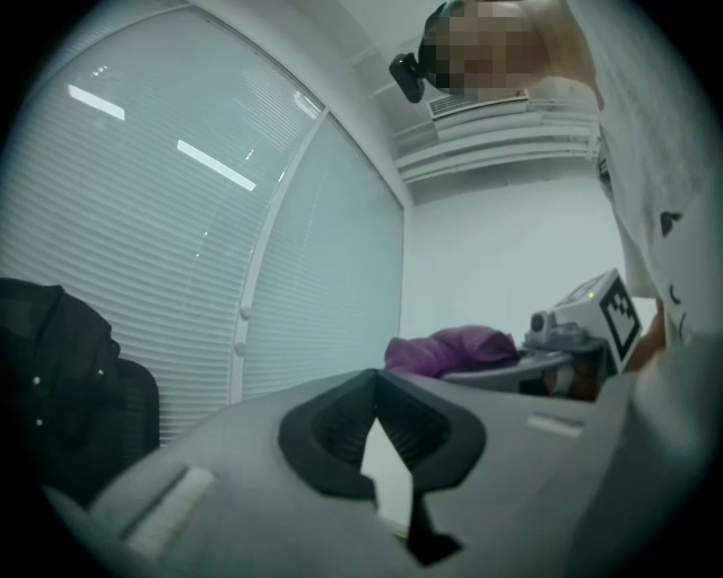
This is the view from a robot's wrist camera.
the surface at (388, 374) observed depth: 10.0 cm.
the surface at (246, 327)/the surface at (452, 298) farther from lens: The surface at (452, 298).
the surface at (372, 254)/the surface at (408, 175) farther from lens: The surface at (408, 175).
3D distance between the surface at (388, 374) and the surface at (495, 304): 140.4 cm.
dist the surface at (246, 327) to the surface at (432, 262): 146.7 cm.
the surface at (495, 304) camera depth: 112.3 cm.
